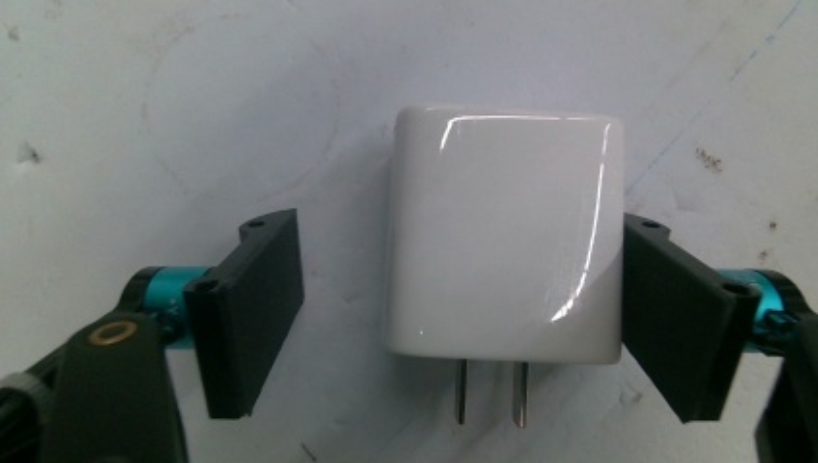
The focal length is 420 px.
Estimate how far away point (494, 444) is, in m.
0.100
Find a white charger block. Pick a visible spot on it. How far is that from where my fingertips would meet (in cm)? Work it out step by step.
Where the fingertips would meet: at (444, 259), depth ≈ 11.4 cm
White charger block: at (504, 290), depth ≈ 8.2 cm
Forward = object depth − fingertip depth = 8.2 − 11.4 = -3.2 cm
Right of the fingertips ≈ 0.9 cm
Down from the fingertips ≈ 0.4 cm
Straight-line distance = √(forward² + right² + down²) = √((-3.2)² + 0.9² + 0.4²) = 3.3 cm
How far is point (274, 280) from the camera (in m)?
0.079
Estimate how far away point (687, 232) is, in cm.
10.6
